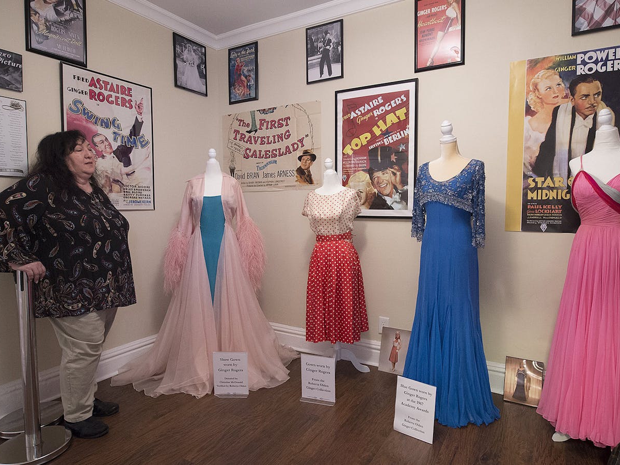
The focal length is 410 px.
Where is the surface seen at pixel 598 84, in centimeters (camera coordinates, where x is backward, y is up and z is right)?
(-215, 80, 156)

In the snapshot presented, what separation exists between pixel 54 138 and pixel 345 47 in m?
1.94

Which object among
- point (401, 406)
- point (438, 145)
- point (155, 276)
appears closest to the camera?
point (401, 406)

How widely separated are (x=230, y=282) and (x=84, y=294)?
0.88 m

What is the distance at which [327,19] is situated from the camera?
2960mm

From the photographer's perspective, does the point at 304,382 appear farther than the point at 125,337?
No

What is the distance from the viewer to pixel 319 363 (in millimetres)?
2335

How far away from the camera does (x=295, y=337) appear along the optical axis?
129 inches

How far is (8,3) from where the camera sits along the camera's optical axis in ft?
7.42

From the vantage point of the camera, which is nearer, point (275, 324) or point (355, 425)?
point (355, 425)

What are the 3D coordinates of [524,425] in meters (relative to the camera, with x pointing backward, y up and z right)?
(-2.08, -1.00, 1.11)

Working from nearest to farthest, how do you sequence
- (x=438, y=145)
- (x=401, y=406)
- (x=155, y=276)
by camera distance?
(x=401, y=406), (x=438, y=145), (x=155, y=276)

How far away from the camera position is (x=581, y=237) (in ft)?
6.23

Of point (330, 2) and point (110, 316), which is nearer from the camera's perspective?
point (110, 316)

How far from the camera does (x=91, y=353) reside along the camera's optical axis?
206 centimetres

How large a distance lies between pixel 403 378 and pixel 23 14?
286 centimetres

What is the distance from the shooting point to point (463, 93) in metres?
2.49

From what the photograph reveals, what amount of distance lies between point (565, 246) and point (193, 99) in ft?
9.49

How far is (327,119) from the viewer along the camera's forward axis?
303cm

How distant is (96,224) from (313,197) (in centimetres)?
126

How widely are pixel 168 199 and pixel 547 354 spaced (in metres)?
2.80

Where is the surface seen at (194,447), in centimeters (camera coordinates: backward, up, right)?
(-197, -103, -55)

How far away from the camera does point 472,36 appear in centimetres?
244
